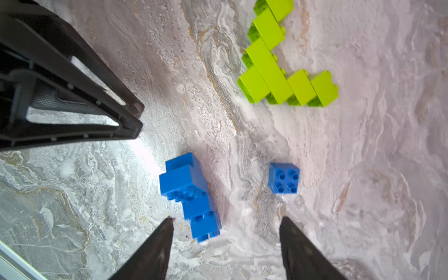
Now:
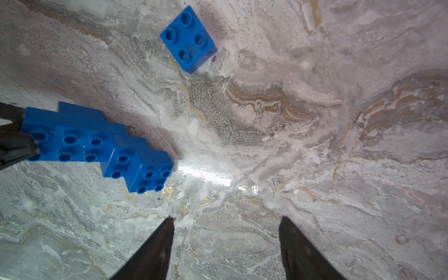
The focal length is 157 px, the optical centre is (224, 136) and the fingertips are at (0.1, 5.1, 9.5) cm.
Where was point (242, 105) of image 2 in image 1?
[280, 220]
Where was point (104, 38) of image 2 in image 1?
[238, 130]
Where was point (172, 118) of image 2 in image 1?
[238, 198]
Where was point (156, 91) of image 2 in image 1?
[242, 178]
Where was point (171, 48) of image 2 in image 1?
[275, 178]
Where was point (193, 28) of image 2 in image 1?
[293, 181]
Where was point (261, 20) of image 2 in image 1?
[317, 190]
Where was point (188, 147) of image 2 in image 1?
[233, 220]
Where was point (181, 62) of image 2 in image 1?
[274, 188]
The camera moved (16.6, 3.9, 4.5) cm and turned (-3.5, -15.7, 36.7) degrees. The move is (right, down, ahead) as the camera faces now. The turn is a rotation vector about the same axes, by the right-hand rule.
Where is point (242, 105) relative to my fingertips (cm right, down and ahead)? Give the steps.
Match in image 1: (280, 220)
Lens distortion: small
Corrected for the turn = (280, 220) rotated by (3.5, 15.7, -36.7) degrees = (377, 151)
Disparity in x = 377 - 242 = 135 px
Pixels from centre = 377 - 224 = 153 px
Depth = (focal length * move right - pixels from centre * move ahead) / disparity = (157 * 16.6 - 153 * 4.5) / 135 = (2606.2 - 688.5) / 135 = 1917.7 / 135 = 14.2 cm
Right of the camera ≈ 1.7 cm
Down from the camera ≈ -2.6 cm
Offset = (right, down, depth) - fingertips = (1.7, -2.6, 14.2) - (0.1, 5.1, 9.5) = (1.6, -7.7, 4.7) cm
Between the fingers? no
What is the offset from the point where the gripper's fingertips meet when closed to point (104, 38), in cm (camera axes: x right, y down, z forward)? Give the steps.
Match in image 1: (238, 130)
Lens distortion: small
Corrected for the turn = (238, 130) rotated by (3.5, 15.7, -36.7) degrees = (271, 99)
Disparity in x = 271 - 104 = 167 px
Pixels from centre = 271 - 224 = 47 px
Depth = (focal length * move right - pixels from centre * move ahead) / disparity = (157 * 16.6 - 47 * 4.5) / 167 = (2606.2 - 211.5) / 167 = 2394.7 / 167 = 14.3 cm
Right of the camera ≈ -10.9 cm
Down from the camera ≈ -8.3 cm
Offset = (right, down, depth) - fingertips = (-10.9, -8.3, 14.3) - (0.1, 5.1, 9.5) = (-11.0, -13.4, 4.8) cm
Between the fingers? no
